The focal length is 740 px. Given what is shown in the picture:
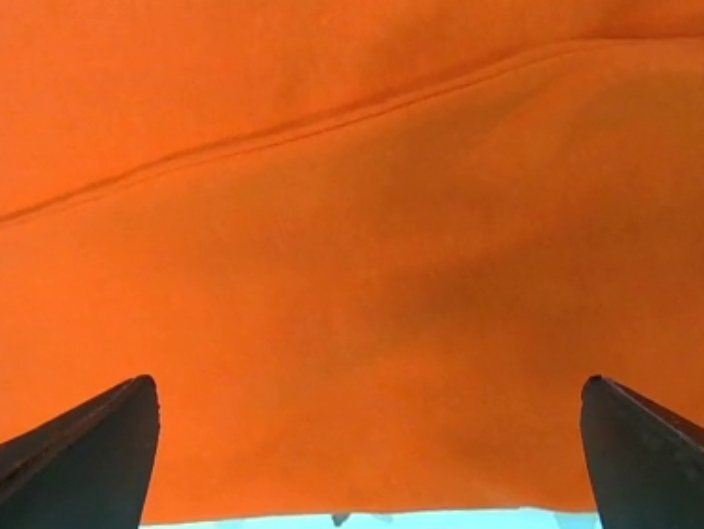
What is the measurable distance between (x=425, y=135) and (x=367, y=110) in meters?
0.02

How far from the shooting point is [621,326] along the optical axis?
0.19 meters

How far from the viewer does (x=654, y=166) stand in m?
0.17

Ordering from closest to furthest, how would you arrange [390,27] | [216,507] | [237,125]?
1. [390,27]
2. [237,125]
3. [216,507]

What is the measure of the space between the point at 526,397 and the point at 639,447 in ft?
0.29

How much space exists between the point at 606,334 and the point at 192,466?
143 millimetres

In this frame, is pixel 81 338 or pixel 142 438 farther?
pixel 81 338

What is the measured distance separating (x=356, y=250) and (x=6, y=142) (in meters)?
0.11

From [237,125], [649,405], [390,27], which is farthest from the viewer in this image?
[237,125]

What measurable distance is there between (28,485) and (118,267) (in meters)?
0.14

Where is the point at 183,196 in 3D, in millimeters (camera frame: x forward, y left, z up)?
(212, 48, 19)

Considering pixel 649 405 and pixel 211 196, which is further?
pixel 211 196

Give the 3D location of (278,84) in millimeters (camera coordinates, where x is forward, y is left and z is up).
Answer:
(193, 19, 46)

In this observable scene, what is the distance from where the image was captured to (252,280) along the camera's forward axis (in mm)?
216

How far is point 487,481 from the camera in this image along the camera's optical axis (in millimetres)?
216

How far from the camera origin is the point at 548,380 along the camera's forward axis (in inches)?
7.85

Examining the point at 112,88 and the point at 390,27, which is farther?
the point at 112,88

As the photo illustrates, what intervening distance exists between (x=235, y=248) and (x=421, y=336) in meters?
0.06

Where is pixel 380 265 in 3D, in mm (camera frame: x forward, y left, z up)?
(202, -8, 0)

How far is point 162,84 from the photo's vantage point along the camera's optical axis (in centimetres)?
20.3

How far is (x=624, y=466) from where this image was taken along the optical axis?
121mm

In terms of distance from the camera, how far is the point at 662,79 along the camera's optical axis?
0.17 m

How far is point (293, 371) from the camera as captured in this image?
0.22 m
